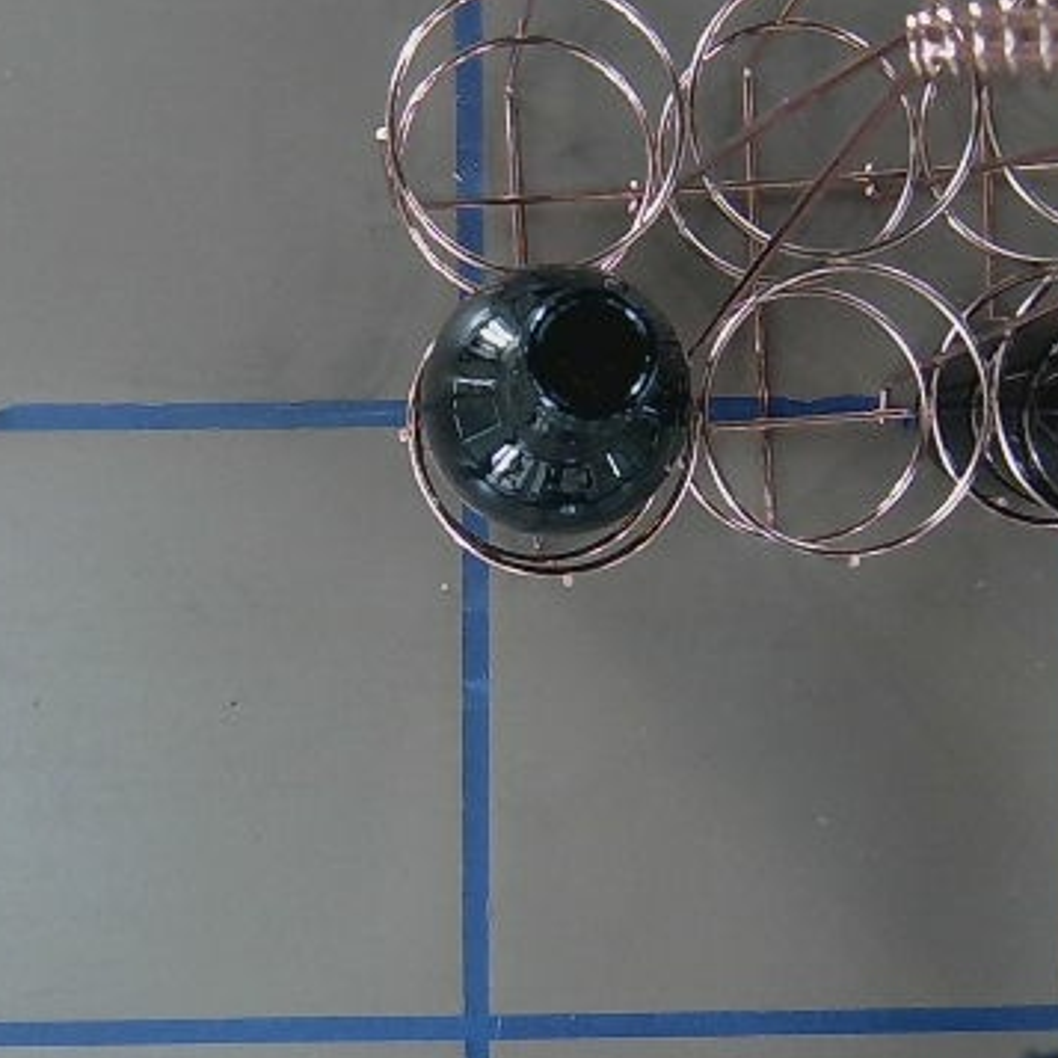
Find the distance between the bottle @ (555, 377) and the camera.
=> 0.262 m
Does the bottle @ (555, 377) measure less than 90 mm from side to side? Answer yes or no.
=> yes
